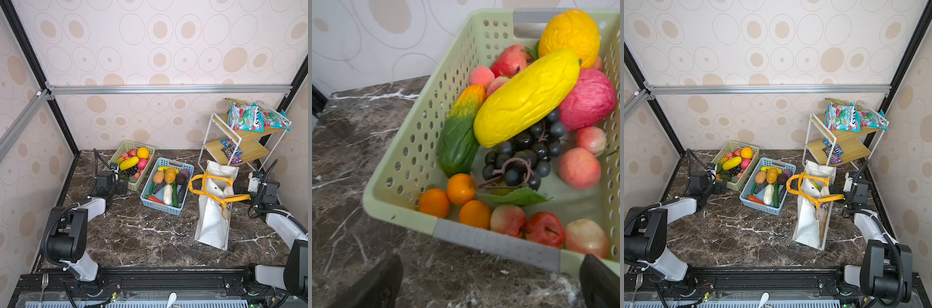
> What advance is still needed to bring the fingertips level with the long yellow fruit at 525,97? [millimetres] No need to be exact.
Looking down the gripper's axis, the fingertips are behind the long yellow fruit at 525,97 by 118 mm.
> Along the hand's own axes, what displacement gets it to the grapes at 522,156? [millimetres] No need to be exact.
The hand-frame displacement from the fingertips to the grapes at 522,156 is 33 mm right, 14 mm up and 96 mm forward.
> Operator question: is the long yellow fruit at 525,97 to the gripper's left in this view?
no
